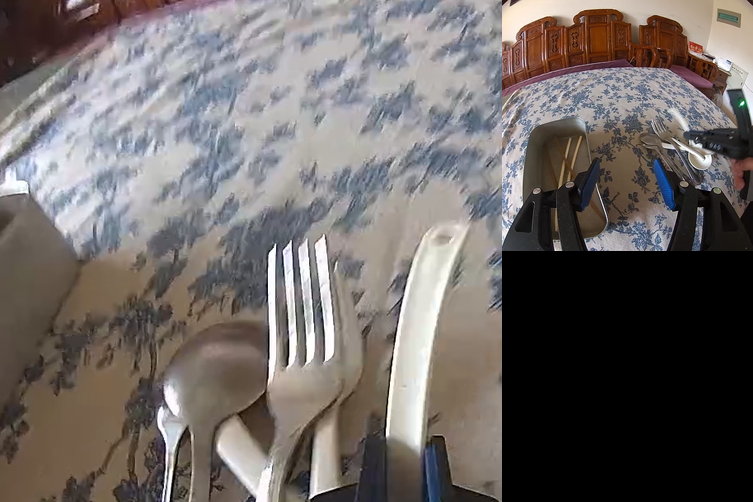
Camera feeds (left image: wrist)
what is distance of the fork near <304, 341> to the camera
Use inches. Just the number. 6.5
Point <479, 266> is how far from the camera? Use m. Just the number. 0.174
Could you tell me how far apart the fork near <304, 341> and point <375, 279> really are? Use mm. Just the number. 43
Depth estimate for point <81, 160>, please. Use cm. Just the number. 40.7
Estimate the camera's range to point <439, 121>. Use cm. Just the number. 25.1
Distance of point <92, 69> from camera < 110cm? Yes
